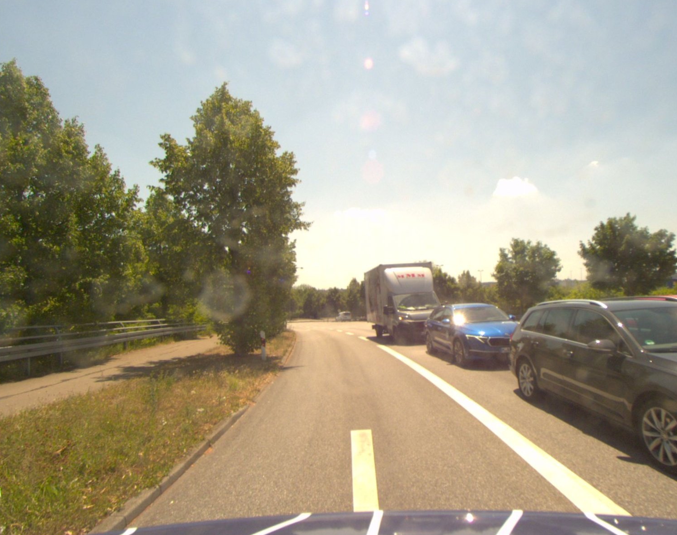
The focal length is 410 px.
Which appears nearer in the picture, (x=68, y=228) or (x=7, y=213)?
(x=7, y=213)

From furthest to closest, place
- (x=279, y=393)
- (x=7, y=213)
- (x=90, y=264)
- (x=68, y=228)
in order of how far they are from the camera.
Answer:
(x=68, y=228) > (x=90, y=264) > (x=7, y=213) > (x=279, y=393)

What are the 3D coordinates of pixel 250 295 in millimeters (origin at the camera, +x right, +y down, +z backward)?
(-2651, 914, -13163)

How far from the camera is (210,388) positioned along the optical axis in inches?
317

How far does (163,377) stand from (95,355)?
5045 millimetres

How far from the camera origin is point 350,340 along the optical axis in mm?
20194

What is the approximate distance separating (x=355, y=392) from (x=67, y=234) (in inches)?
425

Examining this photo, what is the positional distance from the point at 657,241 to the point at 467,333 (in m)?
30.2

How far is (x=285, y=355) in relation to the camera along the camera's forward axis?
1396 cm

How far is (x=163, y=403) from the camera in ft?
22.1

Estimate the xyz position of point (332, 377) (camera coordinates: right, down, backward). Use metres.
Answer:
(-0.09, 2.64, -9.69)

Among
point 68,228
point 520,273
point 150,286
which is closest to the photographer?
point 68,228

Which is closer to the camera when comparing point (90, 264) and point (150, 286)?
point (90, 264)

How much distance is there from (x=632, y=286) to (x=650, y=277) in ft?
7.59

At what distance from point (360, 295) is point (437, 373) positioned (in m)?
67.2

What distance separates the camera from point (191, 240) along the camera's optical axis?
12646mm

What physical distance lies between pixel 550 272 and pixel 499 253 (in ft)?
21.5

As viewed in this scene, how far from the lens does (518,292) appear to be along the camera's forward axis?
4122 cm

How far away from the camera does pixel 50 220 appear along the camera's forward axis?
40.5ft

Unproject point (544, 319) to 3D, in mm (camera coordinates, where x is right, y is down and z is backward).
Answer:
(3028, 757, -5670)

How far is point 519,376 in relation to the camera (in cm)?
573

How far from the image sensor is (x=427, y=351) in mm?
12120
